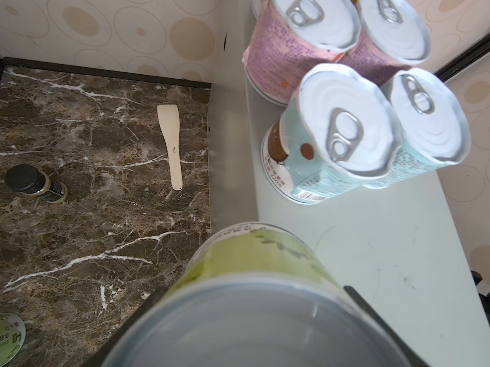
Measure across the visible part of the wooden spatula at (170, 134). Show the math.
Physical span ≈ 21.3 cm
Endpoints: (166, 104), (179, 190)
Span in pixels = √((179 − 166)² + (190 − 104)²) = 87 px
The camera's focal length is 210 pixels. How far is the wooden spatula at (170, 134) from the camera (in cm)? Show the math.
Distance from the camera = focal length × physical span ÷ span in pixels = 210 × 21.3 ÷ 87 = 51.4 cm
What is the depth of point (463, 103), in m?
0.647
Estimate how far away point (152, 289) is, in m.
0.418
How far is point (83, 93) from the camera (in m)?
0.490
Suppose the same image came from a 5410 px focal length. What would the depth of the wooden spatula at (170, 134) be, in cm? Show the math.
Distance from the camera = focal length × physical span ÷ span in pixels = 5410 × 21.3 ÷ 87 = 1324.5 cm
